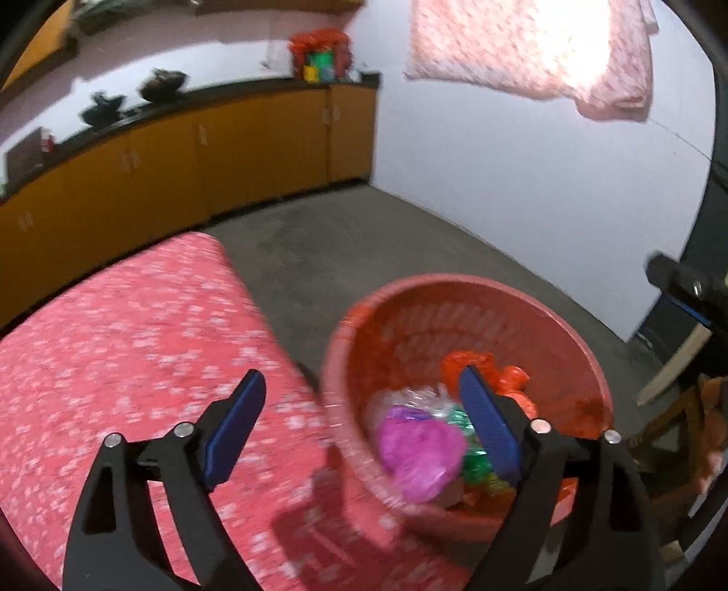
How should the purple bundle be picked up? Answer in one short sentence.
Reach in from above and grip it gently, since it looks soft and could tear.

How far off is the red basket at (455, 291) from the point at (327, 414)?
20.8 cm

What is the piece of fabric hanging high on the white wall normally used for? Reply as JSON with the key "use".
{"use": "covering a window to block light and give privacy"}

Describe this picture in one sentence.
A gripper is held over a red basket of colourful plastic bags beside a red and white patterned surface, in a room with brown cabinets and white walls.

